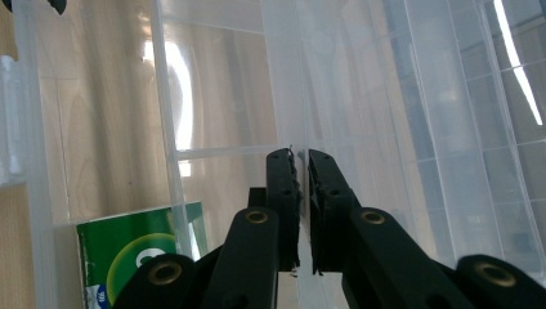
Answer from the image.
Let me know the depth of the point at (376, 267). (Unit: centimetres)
5.8 centimetres
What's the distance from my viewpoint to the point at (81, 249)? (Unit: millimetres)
162 millimetres
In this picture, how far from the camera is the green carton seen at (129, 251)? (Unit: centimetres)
17.2 centimetres
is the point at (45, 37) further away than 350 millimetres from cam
nope
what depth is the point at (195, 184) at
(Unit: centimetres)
27.3 centimetres
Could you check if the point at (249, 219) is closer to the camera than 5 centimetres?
nope
